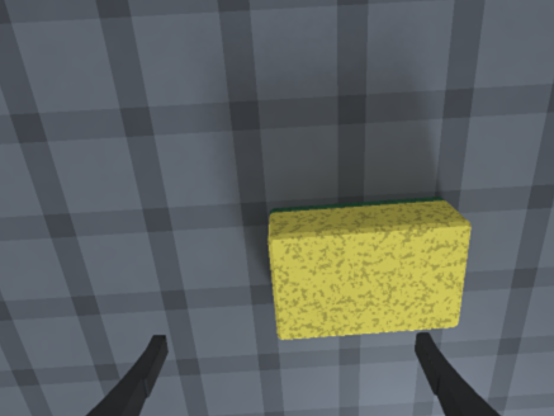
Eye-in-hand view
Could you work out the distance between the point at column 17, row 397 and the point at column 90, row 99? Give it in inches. 9.3in.
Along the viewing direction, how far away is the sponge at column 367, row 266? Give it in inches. 7.9in.
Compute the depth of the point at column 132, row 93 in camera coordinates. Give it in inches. 8.0in.
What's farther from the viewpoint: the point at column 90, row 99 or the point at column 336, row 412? The point at column 336, row 412.
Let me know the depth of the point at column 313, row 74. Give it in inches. 7.8in.
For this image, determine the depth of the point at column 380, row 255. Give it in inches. 7.8in.
